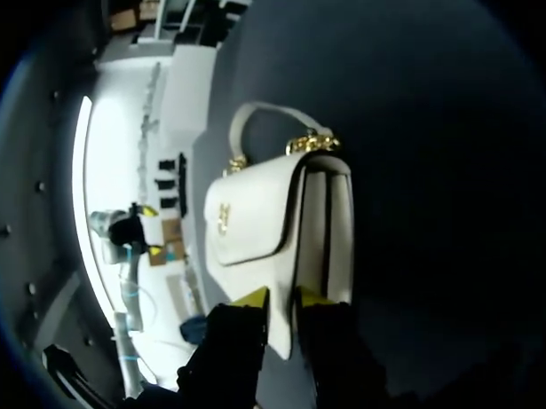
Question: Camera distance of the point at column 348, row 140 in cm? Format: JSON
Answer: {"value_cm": 11.8}

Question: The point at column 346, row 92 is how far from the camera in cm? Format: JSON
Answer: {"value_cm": 11.2}

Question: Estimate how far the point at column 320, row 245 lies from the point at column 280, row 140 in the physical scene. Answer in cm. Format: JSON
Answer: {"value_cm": 11.7}

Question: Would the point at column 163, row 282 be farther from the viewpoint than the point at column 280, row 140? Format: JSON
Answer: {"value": true}

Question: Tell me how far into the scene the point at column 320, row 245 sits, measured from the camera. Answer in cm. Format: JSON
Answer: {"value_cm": 12.2}

